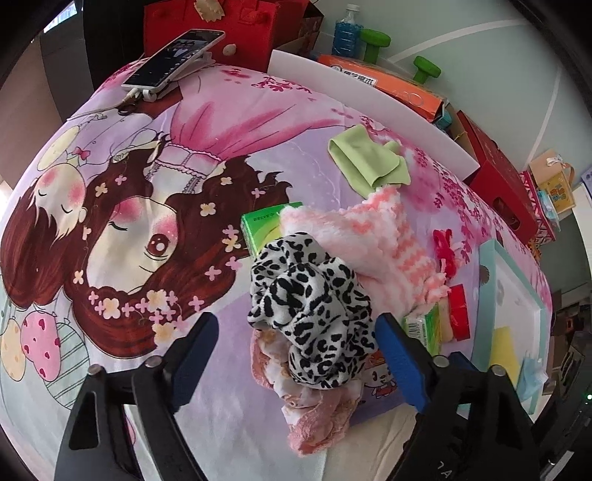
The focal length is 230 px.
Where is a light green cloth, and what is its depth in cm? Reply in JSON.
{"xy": [369, 164], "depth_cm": 19.5}
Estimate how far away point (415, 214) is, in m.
0.23
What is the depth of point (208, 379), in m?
0.12
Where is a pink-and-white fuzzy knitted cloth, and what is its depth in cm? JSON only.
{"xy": [385, 241], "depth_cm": 17.3}
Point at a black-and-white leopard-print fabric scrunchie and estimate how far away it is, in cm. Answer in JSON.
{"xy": [305, 294], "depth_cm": 9.4}
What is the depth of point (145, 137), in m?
0.17
